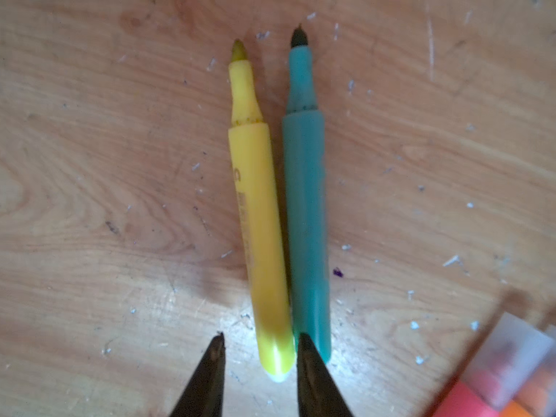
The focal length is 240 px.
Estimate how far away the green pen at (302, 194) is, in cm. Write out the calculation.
Real size ≈ 1.4 cm
Opposite edges: (285, 195), (324, 194)
Size in pixels = √((324 − 285)² + (195 − 194)²) = 39 px
Depth = focal length × real size / size in pixels = 240 × 1.4 / 39 = 8.6 cm
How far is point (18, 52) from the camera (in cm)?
9.2
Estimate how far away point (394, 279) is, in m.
0.107
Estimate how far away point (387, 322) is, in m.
0.111
